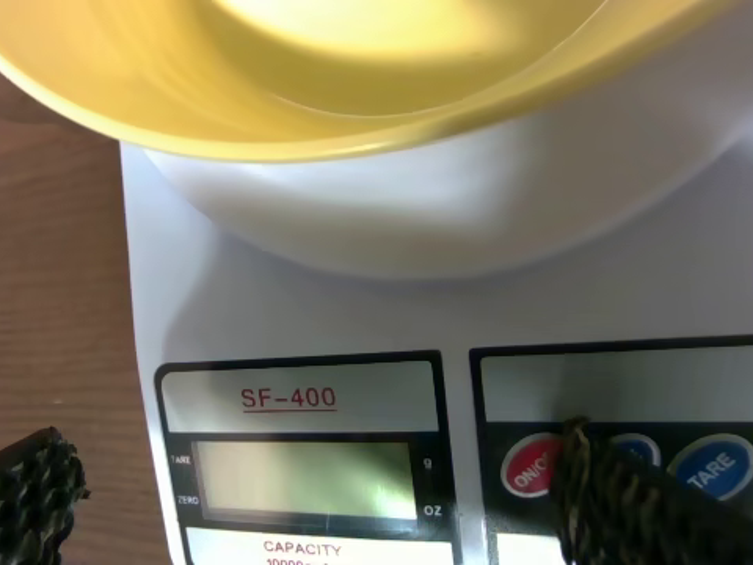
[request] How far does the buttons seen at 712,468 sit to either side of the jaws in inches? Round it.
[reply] right by 3 inches
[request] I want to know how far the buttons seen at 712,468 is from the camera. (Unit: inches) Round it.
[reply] 4 inches
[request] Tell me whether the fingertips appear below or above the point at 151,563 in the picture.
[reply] above
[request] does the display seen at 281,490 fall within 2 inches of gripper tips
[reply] yes
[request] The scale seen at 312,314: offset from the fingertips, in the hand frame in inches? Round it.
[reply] right by 0 inches / up by 1 inch / forward by 1 inch
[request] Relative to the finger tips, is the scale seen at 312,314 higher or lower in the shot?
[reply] higher
